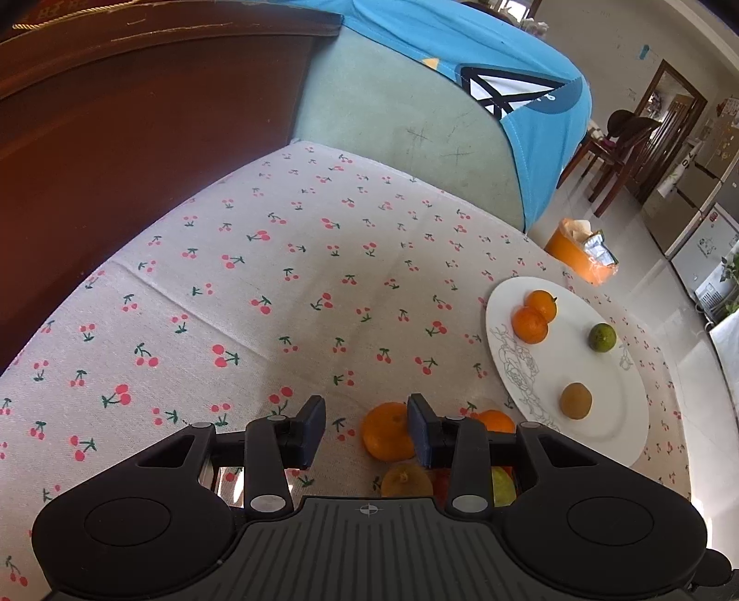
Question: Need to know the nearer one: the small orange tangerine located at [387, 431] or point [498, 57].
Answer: small orange tangerine located at [387, 431]

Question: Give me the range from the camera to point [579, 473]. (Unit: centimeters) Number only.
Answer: 6.3

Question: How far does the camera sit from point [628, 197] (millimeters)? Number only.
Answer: 3077

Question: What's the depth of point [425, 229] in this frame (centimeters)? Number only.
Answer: 33.5

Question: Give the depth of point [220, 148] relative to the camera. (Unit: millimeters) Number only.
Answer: 266

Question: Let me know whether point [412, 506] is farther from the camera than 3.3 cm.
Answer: yes

